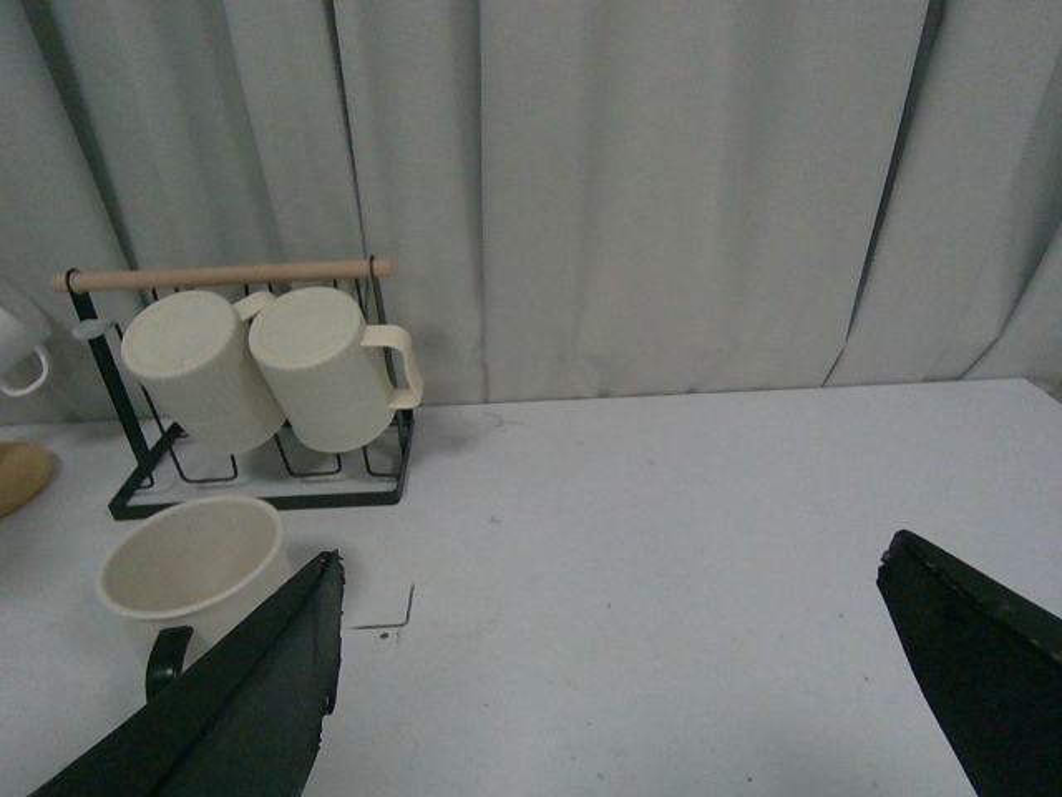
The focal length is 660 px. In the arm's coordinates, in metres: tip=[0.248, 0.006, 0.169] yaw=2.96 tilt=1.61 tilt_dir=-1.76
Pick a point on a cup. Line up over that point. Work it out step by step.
Cup: at (316, 347)
Where the gripper would land: below the picture
Offset right in the picture ≈ -0.151 m
Offset up in the picture ≈ 0.318 m
Picture right, in the arm's axes = (cos(yaw), sin(yaw)) = (cos(2.96), sin(2.96)) = (-0.984, 0.181)
Picture up, in the arm's axes = (-sin(yaw), cos(yaw)) = (-0.181, -0.984)
Move = offset right × picture right + offset up × picture up = -0.151 × (-0.984, 0.181) + 0.318 × (-0.181, -0.984) = (0.091, -0.340) m
New position = tip + move = (0.248, 0.006) + (0.091, -0.340) = (0.339, -0.334) m
Distance to move = √(0.091² + (-0.340)²) = 0.352 m
Lined up before moving (within 0.02 m)? 0.352 ≥ 0.02, so no
